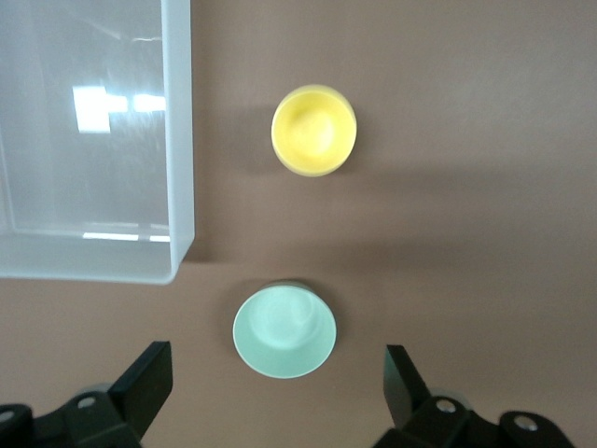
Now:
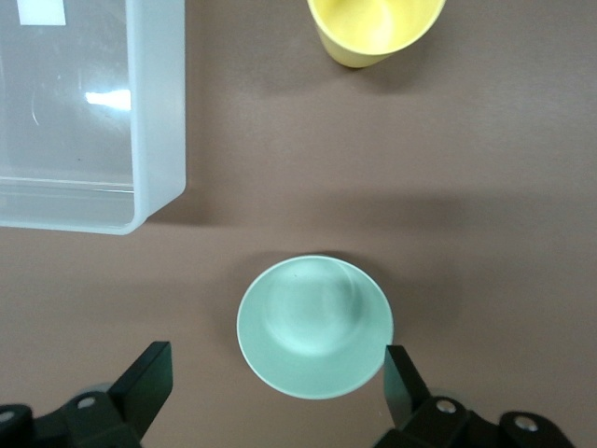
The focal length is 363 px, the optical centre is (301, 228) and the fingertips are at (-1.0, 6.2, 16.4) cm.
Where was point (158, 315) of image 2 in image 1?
[176, 325]
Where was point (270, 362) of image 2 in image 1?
[256, 355]
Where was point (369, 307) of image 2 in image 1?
[322, 318]
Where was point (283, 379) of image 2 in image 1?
[265, 366]
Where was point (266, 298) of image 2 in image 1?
[253, 312]
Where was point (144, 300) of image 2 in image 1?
[165, 314]
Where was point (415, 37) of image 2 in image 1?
[341, 161]
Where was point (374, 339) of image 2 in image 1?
[325, 338]
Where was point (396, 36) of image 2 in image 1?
[333, 150]
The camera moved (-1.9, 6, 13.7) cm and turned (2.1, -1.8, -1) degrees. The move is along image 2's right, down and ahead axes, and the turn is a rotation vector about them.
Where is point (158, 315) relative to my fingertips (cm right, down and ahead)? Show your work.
In image 1: (176, 325)
Lens distortion: small
With the camera's turn undone = (176, 325) rotated by (-2.1, 1.8, 1) degrees = (186, 336)
Shift in x = 186 - 158 = 28 px
Pixels from centre = 186 - 301 = -115 px
Depth = (focal length * move right - pixels from centre * move ahead) / shift = (363 * (-1.9) - (-115) * 13.7) / 28 = (-689.7 - (-1575.5)) / 28 = 885.8 / 28 = 31.6 cm
Right of the camera: about -12.6 cm
Down from the camera: about 7.8 cm
Offset = (right, down, depth) - fingertips = (-12.6, 7.8, 31.6) - (-1.0, 6.2, 16.4) = (-11.6, 1.6, 15.2) cm
Between the fingers? no
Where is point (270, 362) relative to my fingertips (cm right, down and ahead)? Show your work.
In image 1: (256, 355)
Lens distortion: small
With the camera's turn undone = (256, 355) rotated by (-2.1, 1.8, 1) degrees = (265, 369)
Shift in y = 369 - 362 = 7 px, too small to triangulate
Depth: about 30.5 cm
Right of the camera: about -2.7 cm
Down from the camera: about 11.4 cm
Offset = (right, down, depth) - fingertips = (-2.7, 11.4, 30.5) - (-1.0, 6.2, 16.4) = (-1.7, 5.2, 14.1) cm
Between the fingers? no
